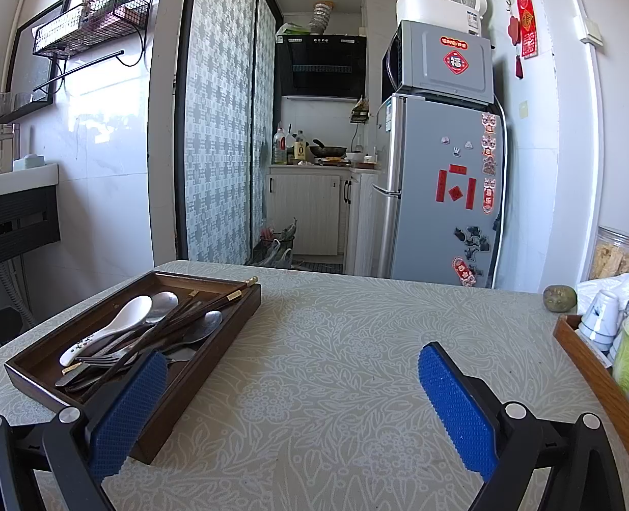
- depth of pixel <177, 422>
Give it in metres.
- 0.199 m
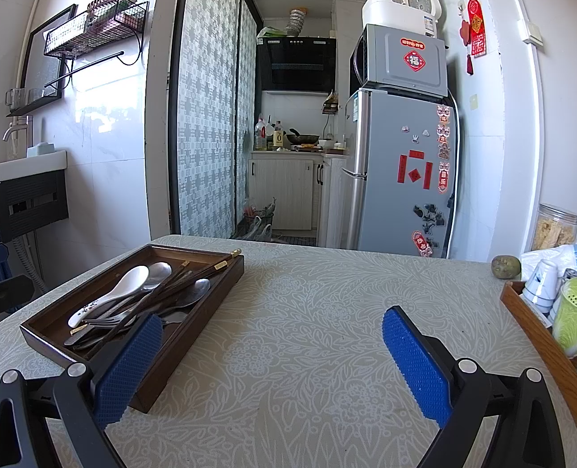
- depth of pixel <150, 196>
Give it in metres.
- 0.769 m
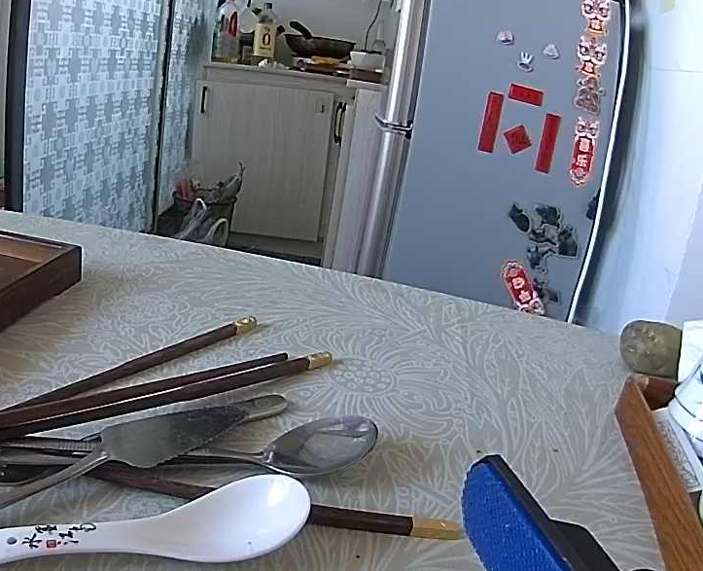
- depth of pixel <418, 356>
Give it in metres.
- 0.424 m
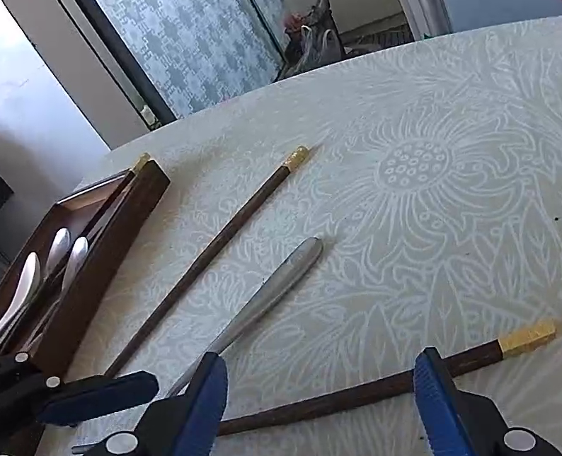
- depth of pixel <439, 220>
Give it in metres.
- 0.205 m
